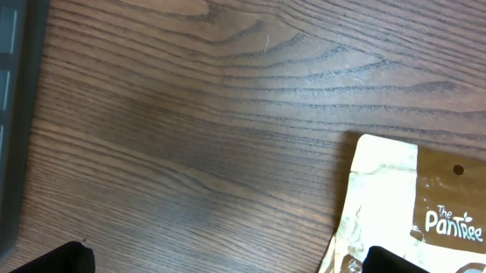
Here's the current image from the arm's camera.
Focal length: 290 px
Projected onto the approach axis, the distance from the fingertips to the Pantree pouch at pixel (421,209) comes to 8.8 cm.
To be in line with the Pantree pouch at pixel (421,209), the fingertips should slide 13.5 cm to the right.
